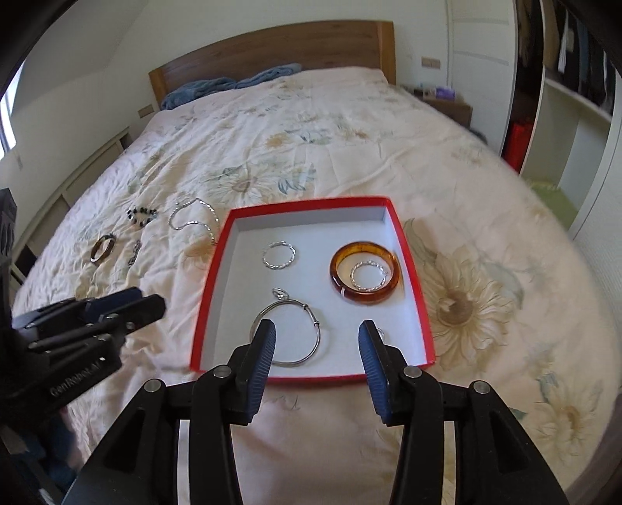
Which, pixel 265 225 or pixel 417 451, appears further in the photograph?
pixel 265 225

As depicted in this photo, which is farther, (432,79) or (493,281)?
(432,79)

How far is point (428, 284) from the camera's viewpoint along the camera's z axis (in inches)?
9.49

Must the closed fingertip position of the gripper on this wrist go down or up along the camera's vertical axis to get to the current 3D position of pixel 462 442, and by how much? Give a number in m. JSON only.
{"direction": "down", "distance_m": 0.020}

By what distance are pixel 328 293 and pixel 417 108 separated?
31.75 inches

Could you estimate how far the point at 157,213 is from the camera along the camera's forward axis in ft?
1.302

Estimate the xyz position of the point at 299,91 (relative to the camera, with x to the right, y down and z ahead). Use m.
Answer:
(-0.087, -0.864, 0.961)

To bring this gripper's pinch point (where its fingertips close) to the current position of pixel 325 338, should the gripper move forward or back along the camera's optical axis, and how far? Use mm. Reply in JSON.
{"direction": "forward", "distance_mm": 91}

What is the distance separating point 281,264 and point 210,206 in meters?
0.187

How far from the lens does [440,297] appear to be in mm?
228

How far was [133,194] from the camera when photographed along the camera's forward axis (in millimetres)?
490

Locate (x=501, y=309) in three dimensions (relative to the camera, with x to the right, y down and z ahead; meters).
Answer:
(0.197, 0.047, 0.197)

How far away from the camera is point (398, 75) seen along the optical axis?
1.307 m

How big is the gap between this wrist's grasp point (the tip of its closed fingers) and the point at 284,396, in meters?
0.098

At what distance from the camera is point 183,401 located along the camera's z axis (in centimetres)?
6.3

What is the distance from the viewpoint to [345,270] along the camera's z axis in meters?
0.263

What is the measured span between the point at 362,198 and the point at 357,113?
0.527m

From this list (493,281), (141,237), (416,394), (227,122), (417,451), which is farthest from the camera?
(227,122)

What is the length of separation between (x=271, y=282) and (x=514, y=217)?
362 millimetres

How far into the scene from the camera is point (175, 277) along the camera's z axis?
288mm

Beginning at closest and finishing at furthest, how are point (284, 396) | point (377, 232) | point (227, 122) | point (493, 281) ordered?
point (284, 396), point (493, 281), point (377, 232), point (227, 122)

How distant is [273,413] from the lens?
174 millimetres

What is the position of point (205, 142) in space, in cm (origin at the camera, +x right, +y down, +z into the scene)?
(-33.7, -37.2, 60.1)

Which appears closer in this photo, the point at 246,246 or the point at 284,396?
the point at 284,396

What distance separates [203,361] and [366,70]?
154.9cm

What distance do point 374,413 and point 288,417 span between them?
0.235 ft

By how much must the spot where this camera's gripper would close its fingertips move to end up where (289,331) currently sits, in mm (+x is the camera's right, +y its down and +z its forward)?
(-27, 28, 97)
